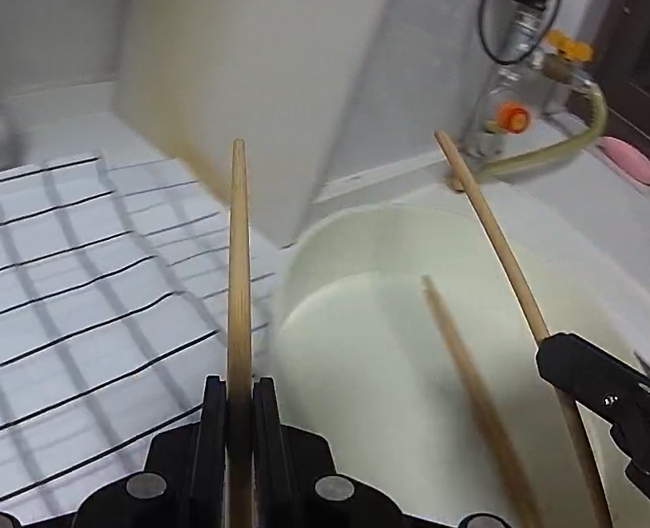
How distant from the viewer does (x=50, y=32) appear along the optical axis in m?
0.379

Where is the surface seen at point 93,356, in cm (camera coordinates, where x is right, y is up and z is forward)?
(-13.3, -5.4, 25.9)

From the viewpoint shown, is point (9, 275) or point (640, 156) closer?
point (9, 275)

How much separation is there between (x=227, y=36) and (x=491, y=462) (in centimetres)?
36.1

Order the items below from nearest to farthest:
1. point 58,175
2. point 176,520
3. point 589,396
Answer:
1. point 176,520
2. point 589,396
3. point 58,175

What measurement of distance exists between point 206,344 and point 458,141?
17.53 inches

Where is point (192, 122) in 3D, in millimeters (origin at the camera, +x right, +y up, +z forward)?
(-114, 127, 410)

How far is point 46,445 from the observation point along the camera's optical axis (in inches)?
8.27

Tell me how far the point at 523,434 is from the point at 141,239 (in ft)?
1.011

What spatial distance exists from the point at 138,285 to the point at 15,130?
0.252 m

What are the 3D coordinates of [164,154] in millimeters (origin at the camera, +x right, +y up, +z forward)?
(-153, 107, 449)

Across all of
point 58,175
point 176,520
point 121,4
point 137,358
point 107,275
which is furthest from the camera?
point 121,4

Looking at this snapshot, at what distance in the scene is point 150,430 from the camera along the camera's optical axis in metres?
0.240

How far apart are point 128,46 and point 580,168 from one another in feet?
1.733

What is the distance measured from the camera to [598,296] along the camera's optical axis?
1.790ft

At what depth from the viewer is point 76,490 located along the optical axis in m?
0.200

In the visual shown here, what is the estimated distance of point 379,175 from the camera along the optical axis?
1.560 feet

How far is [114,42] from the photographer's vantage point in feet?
1.443

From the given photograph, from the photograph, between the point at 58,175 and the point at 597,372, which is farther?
the point at 58,175

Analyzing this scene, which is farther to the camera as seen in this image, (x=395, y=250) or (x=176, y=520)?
(x=395, y=250)

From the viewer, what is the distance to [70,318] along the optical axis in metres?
0.271

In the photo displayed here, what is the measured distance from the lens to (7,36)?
1.138 ft

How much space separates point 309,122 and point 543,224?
371 mm
